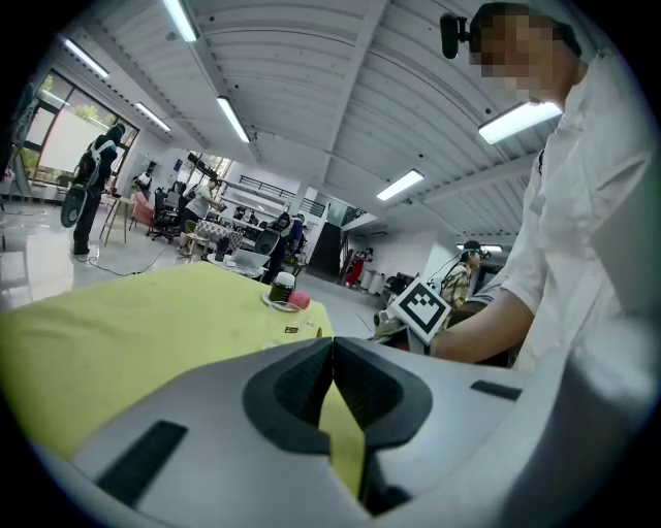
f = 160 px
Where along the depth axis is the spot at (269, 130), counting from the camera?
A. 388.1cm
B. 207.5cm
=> B
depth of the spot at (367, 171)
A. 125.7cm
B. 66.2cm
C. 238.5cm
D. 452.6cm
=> C
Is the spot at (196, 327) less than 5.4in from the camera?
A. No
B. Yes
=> A
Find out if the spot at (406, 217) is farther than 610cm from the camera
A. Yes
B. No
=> B
